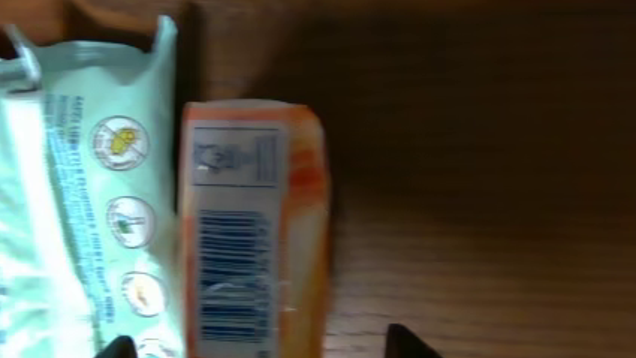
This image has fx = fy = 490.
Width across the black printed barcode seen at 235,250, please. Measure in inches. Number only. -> 0.5
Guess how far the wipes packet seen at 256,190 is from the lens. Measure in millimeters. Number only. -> 88
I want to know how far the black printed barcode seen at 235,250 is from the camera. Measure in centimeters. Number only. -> 9.0
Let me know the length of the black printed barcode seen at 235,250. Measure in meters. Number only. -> 0.025
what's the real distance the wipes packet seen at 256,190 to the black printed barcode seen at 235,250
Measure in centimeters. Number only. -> 1.2
